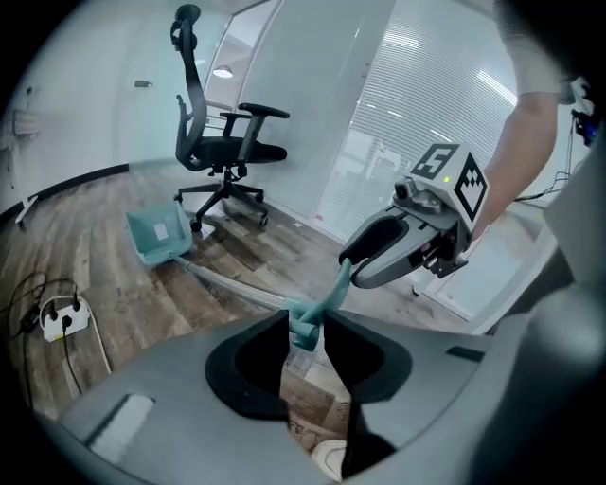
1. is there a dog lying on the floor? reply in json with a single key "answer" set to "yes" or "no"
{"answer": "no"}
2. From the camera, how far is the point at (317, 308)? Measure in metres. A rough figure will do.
roughly 0.11 m
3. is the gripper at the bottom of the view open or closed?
it's partly open, with a gap between its black jaws.
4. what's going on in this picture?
a wrist-style camera view shows a gripper at a teal long-handled dustpan in a room with a wood-look floor and a black office chair, while a person's arm on the right holds a second gripper with square markers on it.
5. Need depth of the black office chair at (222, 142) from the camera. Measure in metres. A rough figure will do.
roughly 0.54 m
